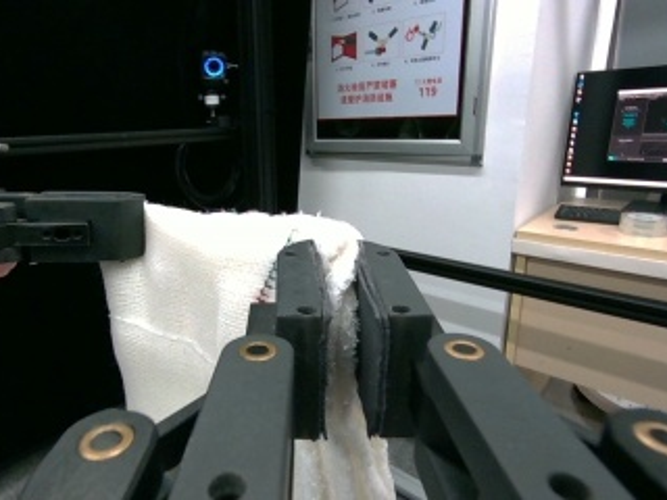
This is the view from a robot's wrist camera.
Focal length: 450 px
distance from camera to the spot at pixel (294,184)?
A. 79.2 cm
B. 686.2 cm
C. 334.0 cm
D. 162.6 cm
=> D. 162.6 cm
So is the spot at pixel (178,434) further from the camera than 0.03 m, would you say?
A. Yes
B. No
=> A. Yes
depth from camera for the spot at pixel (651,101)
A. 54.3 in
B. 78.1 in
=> A. 54.3 in
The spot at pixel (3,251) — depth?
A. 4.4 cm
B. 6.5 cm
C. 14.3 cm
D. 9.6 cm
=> C. 14.3 cm
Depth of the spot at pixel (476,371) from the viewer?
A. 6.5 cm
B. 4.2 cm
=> A. 6.5 cm
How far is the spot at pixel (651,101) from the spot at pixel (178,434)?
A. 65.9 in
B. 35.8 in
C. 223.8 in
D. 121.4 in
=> A. 65.9 in
